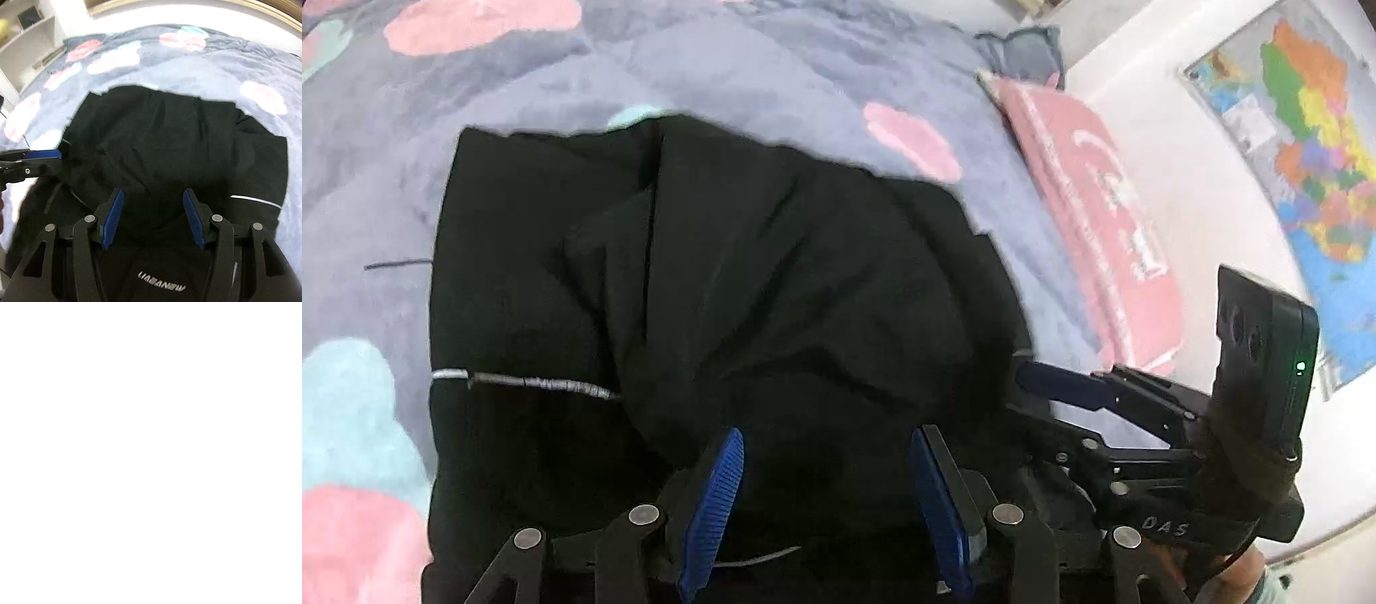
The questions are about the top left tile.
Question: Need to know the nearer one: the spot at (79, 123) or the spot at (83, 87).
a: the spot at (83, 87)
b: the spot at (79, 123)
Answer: b: the spot at (79, 123)

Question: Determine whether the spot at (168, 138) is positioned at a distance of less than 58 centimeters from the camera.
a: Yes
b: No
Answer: a: Yes

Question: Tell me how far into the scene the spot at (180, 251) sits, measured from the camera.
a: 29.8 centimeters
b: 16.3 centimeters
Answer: b: 16.3 centimeters

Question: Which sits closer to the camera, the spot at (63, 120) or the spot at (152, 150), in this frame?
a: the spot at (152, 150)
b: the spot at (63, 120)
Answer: a: the spot at (152, 150)

